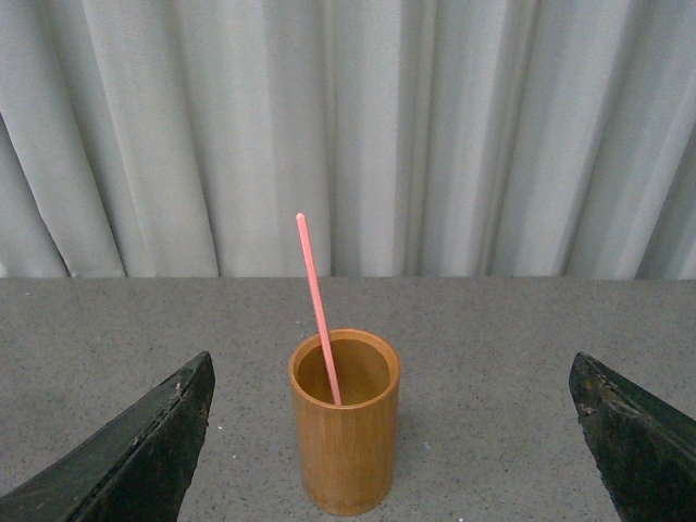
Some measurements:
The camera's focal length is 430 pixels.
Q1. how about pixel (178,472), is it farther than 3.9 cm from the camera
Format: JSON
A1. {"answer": true}

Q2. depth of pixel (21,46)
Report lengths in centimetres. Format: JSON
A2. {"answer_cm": 48.3}

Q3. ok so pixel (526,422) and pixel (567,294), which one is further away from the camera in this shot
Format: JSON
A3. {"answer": "pixel (567,294)"}

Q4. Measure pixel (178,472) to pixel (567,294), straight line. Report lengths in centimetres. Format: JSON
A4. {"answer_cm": 63.1}

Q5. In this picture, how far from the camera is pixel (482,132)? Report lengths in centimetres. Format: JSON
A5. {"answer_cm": 55.6}

